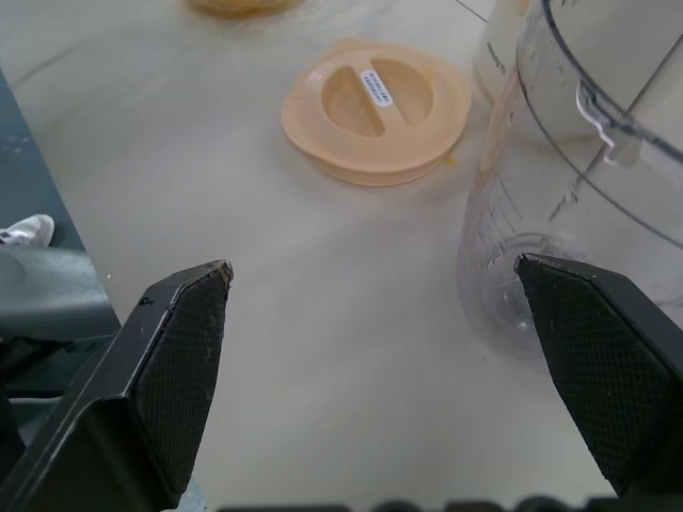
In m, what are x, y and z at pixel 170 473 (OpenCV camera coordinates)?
(-0.026, 0.034, 0.065)

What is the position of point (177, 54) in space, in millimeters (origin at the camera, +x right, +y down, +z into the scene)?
(-140, -177, 367)

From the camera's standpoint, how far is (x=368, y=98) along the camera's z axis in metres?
0.30

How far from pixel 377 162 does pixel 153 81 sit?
8.23 inches

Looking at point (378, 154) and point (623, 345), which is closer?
point (623, 345)

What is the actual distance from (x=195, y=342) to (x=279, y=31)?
0.38 m

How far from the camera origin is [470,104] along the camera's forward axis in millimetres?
311

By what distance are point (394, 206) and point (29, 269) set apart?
33.2 cm

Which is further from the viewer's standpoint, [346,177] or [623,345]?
[346,177]

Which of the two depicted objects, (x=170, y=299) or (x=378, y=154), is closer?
(x=170, y=299)

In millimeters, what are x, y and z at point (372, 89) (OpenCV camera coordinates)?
(26, -122, 305)

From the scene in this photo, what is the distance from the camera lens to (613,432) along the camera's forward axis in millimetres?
68

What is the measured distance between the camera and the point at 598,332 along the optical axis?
0.07 metres

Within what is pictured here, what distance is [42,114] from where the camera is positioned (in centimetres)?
33.8

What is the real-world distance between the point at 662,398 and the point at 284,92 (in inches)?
13.08

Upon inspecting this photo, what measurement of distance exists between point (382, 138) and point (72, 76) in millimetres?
277

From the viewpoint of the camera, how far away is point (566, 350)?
0.265 feet

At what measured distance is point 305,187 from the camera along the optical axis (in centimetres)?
29.5

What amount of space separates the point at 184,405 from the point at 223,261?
3.6cm

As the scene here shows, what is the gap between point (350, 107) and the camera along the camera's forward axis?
311mm

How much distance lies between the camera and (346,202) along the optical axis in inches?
11.40
